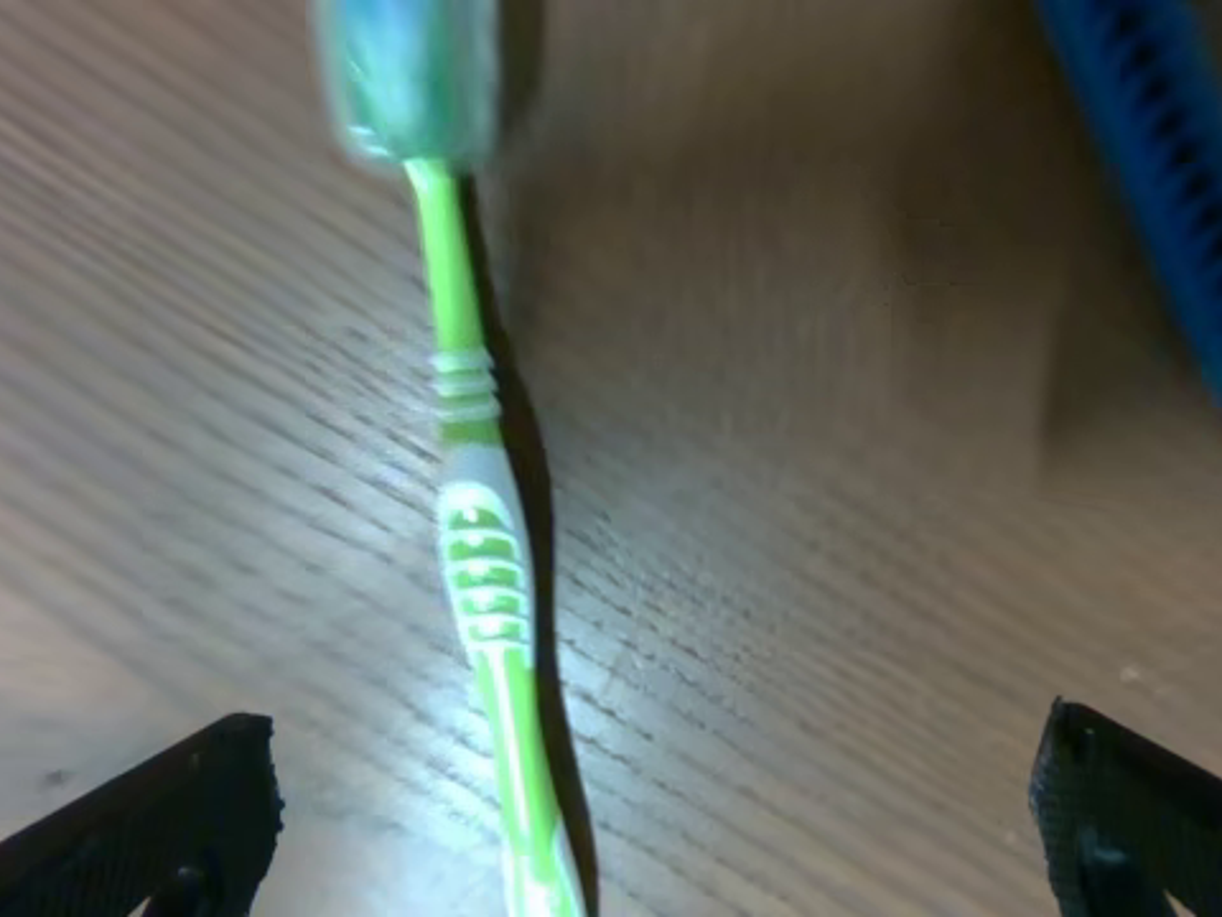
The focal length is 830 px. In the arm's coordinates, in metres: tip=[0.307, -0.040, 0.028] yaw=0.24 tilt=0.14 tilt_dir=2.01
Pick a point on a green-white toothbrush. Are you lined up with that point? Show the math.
Green-white toothbrush: at (408, 49)
Spot straight below the gripper: (639, 578)
Error right in the picture ≈ -0.028 m
Error up in the picture ≈ 0.078 m
Picture right, in the arm's axes = (cos(yaw), sin(yaw)) = (cos(0.24), sin(0.24)) = (0.971, 0.238)
Picture up, in the arm's axes = (-sin(yaw), cos(yaw)) = (-0.238, 0.971)
Move = error right × picture right + error up × picture up = -0.028 × (0.971, 0.238) + 0.078 × (-0.238, 0.971) = (-0.046, 0.069) m
New position = tip + move = (0.307, -0.040) + (-0.046, 0.069) = (0.261, 0.029) m
Distance to move = √((-0.046)² + 0.069²) = 0.083 m
Lined up (within 0.02 m)? 0.083 ≥ 0.02, so no
